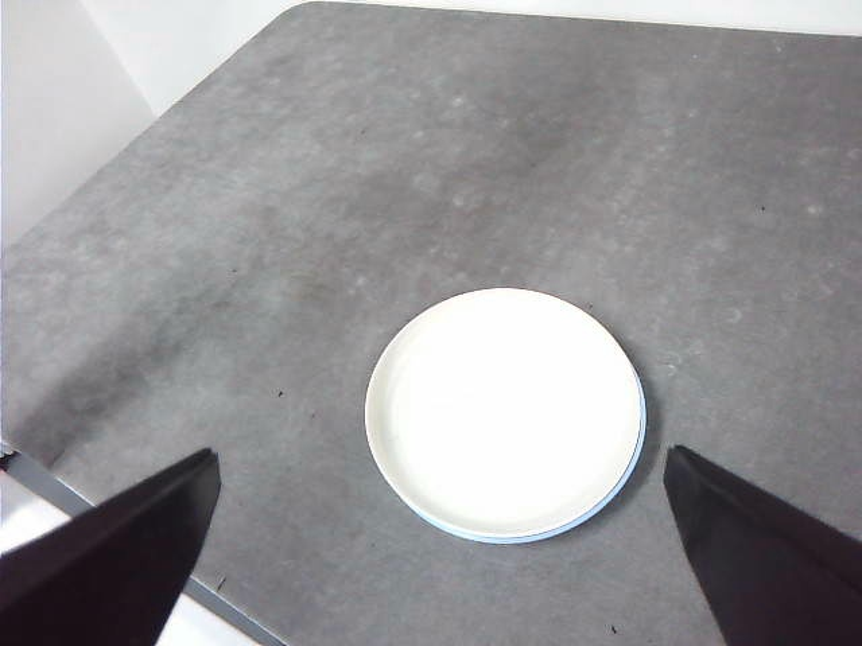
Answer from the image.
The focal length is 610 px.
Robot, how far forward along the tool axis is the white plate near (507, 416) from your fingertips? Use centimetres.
30.4 cm.

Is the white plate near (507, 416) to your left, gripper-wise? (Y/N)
N.

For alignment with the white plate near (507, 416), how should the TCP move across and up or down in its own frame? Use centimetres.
5.0 cm to the right, 16.6 cm down.

